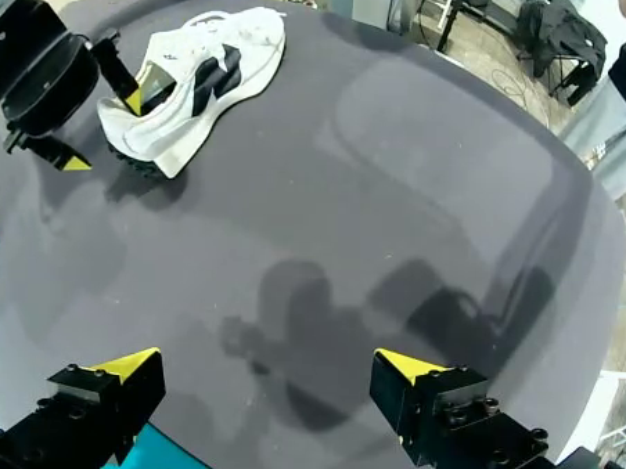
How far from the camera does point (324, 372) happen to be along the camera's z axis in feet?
0.874

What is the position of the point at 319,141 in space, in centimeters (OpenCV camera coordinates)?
(0.9, -10.6, 32.5)

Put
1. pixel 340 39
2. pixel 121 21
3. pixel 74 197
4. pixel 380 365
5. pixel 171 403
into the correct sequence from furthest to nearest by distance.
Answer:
pixel 121 21, pixel 340 39, pixel 74 197, pixel 171 403, pixel 380 365

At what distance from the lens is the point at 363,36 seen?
0.374 metres

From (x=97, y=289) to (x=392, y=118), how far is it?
420 mm

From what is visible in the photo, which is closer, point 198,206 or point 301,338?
point 301,338

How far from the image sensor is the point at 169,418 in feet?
0.811

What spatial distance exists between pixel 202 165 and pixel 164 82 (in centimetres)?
11.3

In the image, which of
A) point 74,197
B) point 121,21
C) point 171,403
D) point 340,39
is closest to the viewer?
point 171,403

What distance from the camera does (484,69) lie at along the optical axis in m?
1.347

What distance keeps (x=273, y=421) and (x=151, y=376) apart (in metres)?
0.217

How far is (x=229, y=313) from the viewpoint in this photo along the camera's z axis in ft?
0.915

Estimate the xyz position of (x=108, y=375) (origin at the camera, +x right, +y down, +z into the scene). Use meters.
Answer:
(-0.058, 0.042, 0.063)

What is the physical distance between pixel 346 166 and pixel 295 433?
29.0 cm

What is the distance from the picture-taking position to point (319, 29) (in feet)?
1.236

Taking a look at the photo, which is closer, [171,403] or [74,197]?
[171,403]

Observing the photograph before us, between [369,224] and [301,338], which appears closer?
[301,338]

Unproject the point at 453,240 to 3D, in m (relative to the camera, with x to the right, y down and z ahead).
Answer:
(0.157, 0.005, 0.300)

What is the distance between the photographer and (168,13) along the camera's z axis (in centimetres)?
40.6

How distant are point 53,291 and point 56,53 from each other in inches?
12.45

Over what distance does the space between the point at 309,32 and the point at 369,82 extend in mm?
135

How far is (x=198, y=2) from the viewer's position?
1.346 feet

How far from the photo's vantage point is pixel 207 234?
0.298 meters
